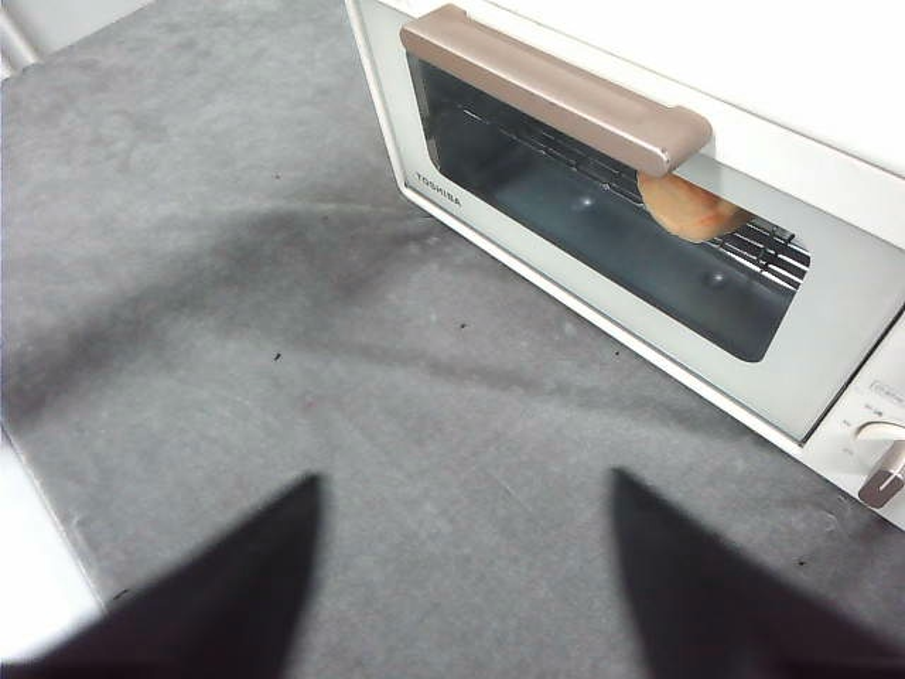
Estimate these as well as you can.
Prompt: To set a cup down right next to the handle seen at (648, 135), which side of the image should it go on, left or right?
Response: Right

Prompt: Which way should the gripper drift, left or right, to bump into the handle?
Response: Right

